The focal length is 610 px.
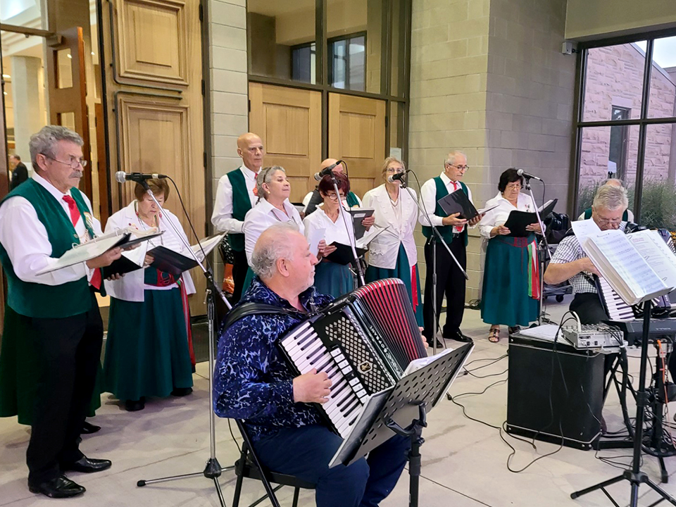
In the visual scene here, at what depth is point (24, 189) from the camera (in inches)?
97.0

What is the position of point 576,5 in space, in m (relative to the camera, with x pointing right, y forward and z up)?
(2.80, 7.09, 2.91)

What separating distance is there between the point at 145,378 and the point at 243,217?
1.48 m

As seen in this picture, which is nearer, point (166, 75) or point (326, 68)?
point (166, 75)

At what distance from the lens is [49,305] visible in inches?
99.3

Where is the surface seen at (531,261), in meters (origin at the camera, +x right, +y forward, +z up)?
(1.61, 5.05, -0.07)

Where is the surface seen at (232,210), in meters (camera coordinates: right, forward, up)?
(-0.80, 4.59, 0.33)

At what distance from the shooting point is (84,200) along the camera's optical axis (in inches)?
114

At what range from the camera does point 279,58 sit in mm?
5792

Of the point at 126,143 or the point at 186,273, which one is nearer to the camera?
the point at 186,273

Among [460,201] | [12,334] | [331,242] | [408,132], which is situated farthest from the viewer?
[408,132]

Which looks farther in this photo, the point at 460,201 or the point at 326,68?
the point at 326,68

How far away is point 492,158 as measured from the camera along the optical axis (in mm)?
6510

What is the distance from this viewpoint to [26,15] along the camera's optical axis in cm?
504

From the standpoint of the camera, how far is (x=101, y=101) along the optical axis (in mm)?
4640

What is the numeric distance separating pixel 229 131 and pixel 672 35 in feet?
16.4

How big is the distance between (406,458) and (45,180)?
1.83 meters

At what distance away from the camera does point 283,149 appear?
5816mm

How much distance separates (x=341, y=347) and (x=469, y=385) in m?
2.40

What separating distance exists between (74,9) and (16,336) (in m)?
3.20

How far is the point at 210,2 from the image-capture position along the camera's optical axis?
5.00 meters

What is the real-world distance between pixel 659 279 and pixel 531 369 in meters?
1.08

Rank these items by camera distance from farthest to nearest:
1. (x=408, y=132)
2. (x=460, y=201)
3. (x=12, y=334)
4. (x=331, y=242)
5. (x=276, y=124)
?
(x=408, y=132) → (x=276, y=124) → (x=460, y=201) → (x=331, y=242) → (x=12, y=334)
